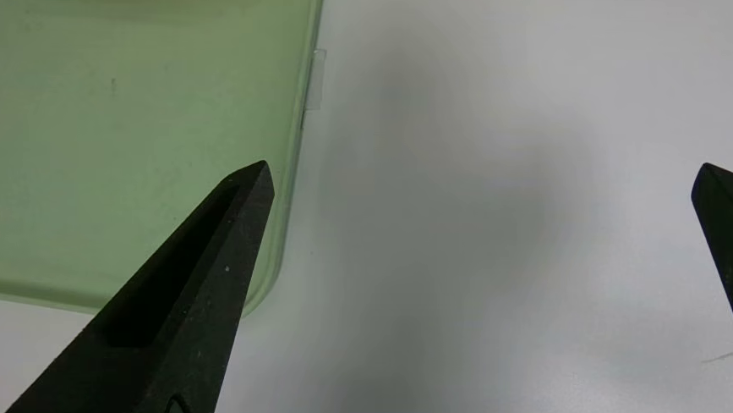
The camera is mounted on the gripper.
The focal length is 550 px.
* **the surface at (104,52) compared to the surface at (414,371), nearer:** The surface at (414,371)
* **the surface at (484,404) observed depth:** 23.2 centimetres
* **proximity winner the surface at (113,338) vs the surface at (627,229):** The surface at (113,338)
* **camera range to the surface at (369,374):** 24.7 centimetres
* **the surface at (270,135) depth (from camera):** 27.5 centimetres
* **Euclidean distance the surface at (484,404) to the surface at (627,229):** 9.8 centimetres
